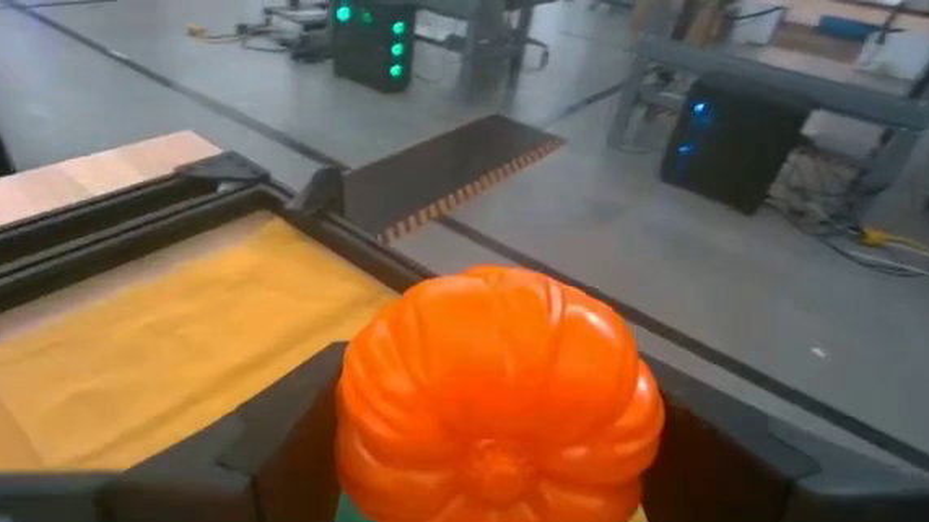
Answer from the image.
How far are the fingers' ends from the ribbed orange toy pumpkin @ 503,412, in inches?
Roughly 1.2 in.
